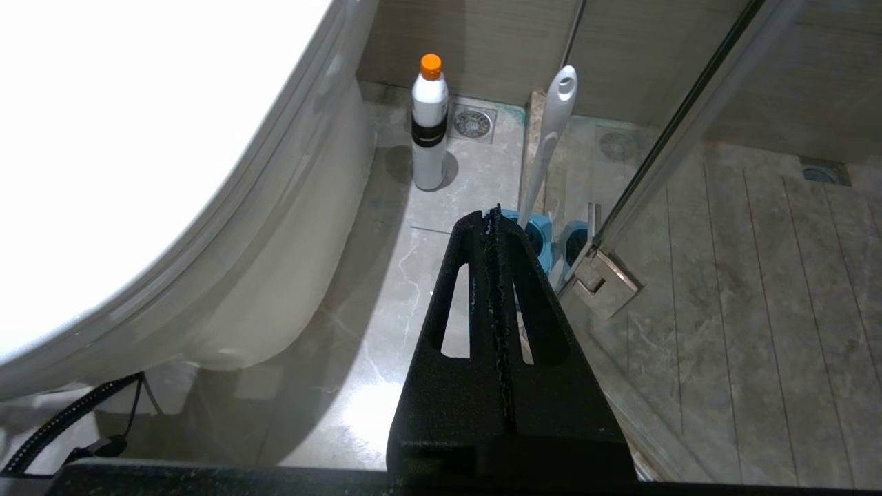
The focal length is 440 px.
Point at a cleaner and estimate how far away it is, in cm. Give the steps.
Location: (429, 124)
Opposite edges: (411, 122), (446, 122)
Size in the image = 446 - 411 = 35 px
Actual size ≈ 5.6 cm
Depth = focal length * actual size / size in the image = 440 * 5.6 / 35 = 70.4 cm
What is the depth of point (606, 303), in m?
0.463
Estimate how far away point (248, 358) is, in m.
0.633
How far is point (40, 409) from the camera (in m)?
0.641
